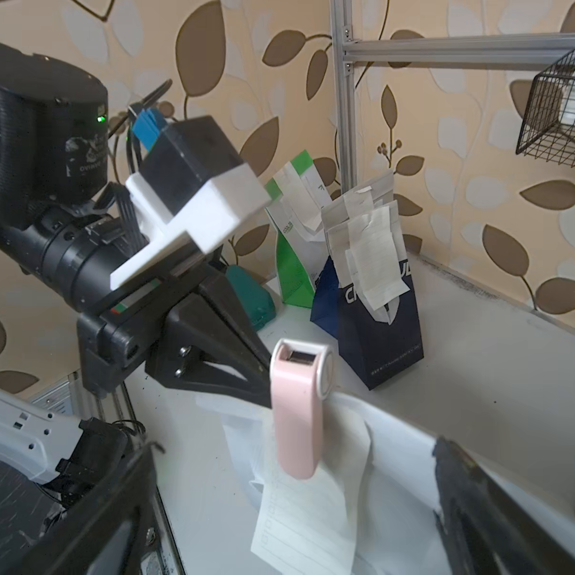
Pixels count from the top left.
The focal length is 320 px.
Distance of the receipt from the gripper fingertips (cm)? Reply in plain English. The separation between the fingertips and the receipt measures 15.2 centimeters.
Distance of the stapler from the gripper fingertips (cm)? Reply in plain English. The separation between the fingertips and the stapler measures 7.3 centimeters.
